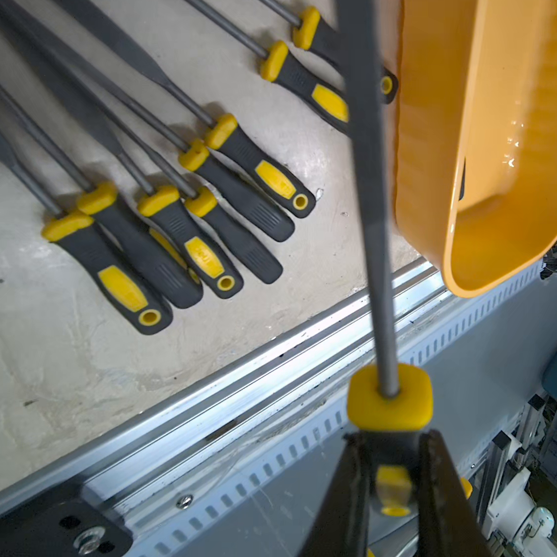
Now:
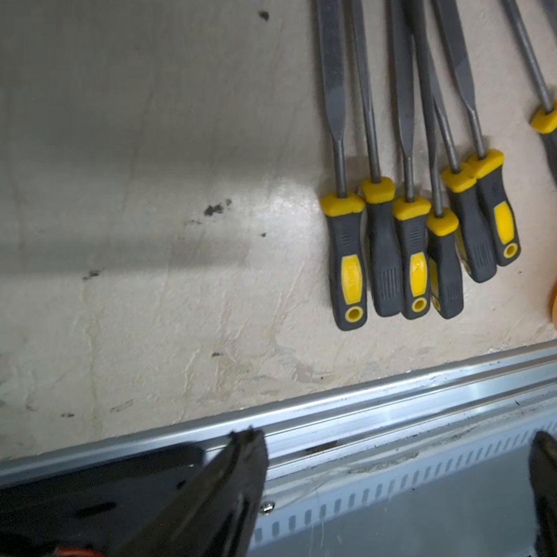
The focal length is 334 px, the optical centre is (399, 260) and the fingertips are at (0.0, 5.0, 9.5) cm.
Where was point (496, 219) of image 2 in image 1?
[263, 178]
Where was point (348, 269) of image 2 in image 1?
[112, 281]
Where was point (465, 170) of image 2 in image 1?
[193, 146]
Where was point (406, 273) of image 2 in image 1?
[190, 260]
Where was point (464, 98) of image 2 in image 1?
[149, 75]
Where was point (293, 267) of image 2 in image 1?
[63, 297]
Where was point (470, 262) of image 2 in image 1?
[259, 227]
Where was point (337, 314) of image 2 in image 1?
[133, 323]
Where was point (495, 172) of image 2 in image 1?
[235, 135]
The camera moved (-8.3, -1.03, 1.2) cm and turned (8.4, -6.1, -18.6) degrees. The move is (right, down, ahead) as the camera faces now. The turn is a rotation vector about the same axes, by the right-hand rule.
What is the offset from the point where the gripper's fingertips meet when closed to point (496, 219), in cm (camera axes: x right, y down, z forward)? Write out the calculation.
In image 1: (263, 178)
Lens distortion: small
With the camera's turn undone = (263, 178) rotated by (-8.4, 6.1, 18.6) degrees = (329, 199)
Disparity in x = 329 - 496 = -167 px
Pixels from centre = 329 - 399 = -70 px
Depth = (focal length * move right - pixels from centre * move ahead) / disparity = (334 * (-8.3) - (-70) * 1.2) / (-167) = (-2772.2 - (-84)) / (-167) = -2688.2 / (-167) = 16.1 cm
Right of the camera = (x - centre x) * depth / focal length = (496 - 399) * 16.1 / 334 = 4.7 cm
Down from the camera = (y - centre y) * depth / focal length = (219 - 260) * 16.1 / 334 = -2.0 cm
Offset = (right, down, depth) - fingertips = (4.7, -2.0, 16.1) - (0.0, 5.0, 9.5) = (4.7, -7.0, 6.6) cm
Would closing now pinch that exact spot? no
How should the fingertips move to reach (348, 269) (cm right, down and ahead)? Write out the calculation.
In image 1: (112, 281)
Lens distortion: small
With the camera's turn undone = (112, 281) rotated by (-8.4, 6.1, 18.6) degrees = (168, 246)
Disparity in x = 168 - 348 = -180 px
Pixels from centre = 168 - 399 = -231 px
Depth = (focal length * move right - pixels from centre * move ahead) / disparity = (334 * (-8.3) - (-231) * 1.2) / (-180) = (-2772.2 - (-277.2)) / (-180) = -2495 / (-180) = 13.9 cm
Right of the camera = (x - centre x) * depth / focal length = (348 - 399) * 13.9 / 334 = -2.1 cm
Down from the camera = (y - centre y) * depth / focal length = (269 - 260) * 13.9 / 334 = 0.4 cm
Offset = (right, down, depth) - fingertips = (-2.1, 0.4, 13.9) - (0.0, 5.0, 9.5) = (-2.1, -4.6, 4.4) cm
Would closing now pinch that exact spot? no
